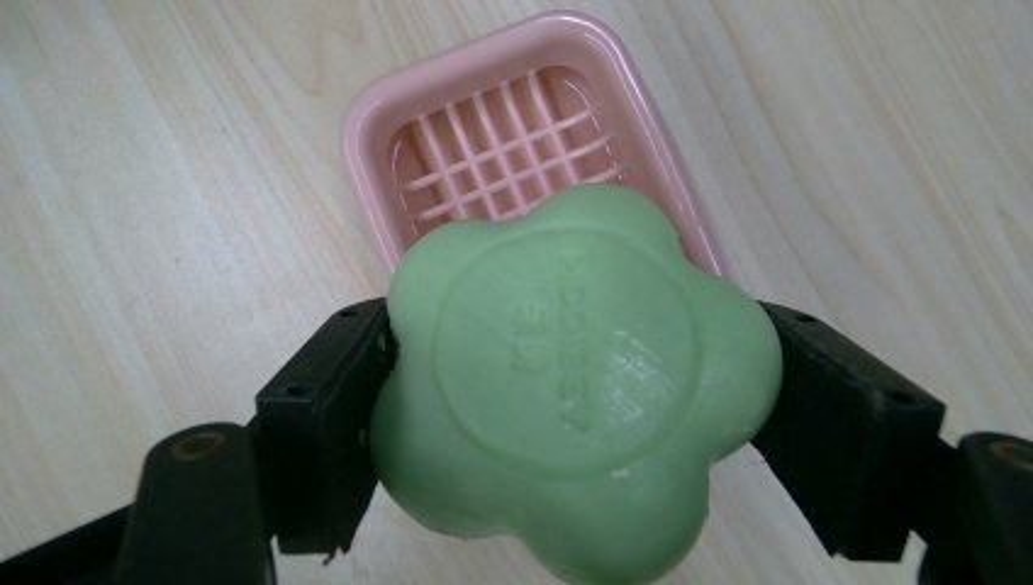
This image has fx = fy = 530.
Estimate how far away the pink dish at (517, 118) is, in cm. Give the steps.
True size ≈ 8.4 cm
Edge pixels: (378, 241), (664, 130)
Size in the image = √((664 − 378)² + (241 − 130)²) = 307 px
Distance from the camera = focal length × true size ÷ size in the image = 530 × 8.4 ÷ 307 = 14.5 cm
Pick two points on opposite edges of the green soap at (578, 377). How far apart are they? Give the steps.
True size ≈ 5.8 cm
Edge pixels: (388, 305), (746, 441)
Size in the image = √((746 − 388)² + (441 − 305)²) = 383 px
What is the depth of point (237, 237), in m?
0.174
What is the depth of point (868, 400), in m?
0.067
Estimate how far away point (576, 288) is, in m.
0.075
